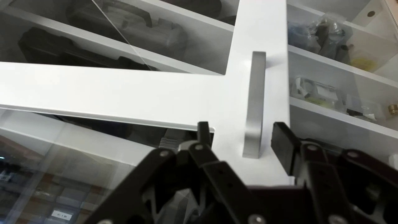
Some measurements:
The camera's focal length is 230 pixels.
the bar handle located at (256, 104) width estimate:
0.5 in
nearest to cam (the bar handle located at (256, 104)|the file cabinet door located at (130, 93)):
the bar handle
